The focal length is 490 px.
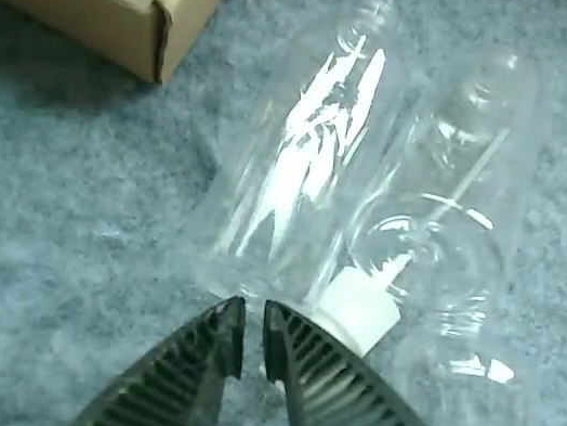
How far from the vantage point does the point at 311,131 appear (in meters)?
0.17

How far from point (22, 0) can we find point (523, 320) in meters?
0.19

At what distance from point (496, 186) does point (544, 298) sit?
1.69 inches

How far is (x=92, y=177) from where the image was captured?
0.14 meters

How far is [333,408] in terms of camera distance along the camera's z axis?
3.44 inches

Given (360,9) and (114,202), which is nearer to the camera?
(114,202)

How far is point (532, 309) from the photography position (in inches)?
6.66

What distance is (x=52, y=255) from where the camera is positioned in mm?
135

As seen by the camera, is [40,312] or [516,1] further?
[516,1]

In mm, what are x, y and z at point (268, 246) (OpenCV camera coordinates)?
(-5, 10, 151)

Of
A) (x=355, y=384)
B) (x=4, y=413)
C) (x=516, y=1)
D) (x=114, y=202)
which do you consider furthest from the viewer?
(x=516, y=1)

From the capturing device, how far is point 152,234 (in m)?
0.14

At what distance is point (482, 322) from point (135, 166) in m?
0.12

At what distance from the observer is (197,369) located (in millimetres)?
97

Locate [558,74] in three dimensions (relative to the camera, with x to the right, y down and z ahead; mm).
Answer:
(117, -59, 209)

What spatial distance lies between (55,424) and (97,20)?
10.9cm

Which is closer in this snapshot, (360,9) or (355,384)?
(355,384)

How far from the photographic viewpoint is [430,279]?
0.528 feet

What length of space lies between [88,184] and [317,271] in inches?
2.85

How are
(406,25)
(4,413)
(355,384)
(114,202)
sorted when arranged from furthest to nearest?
(406,25) > (114,202) > (4,413) > (355,384)

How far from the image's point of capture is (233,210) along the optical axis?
5.93 inches

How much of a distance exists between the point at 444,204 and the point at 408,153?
0.02 metres

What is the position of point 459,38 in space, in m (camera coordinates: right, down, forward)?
(0.071, -0.071, 0.199)
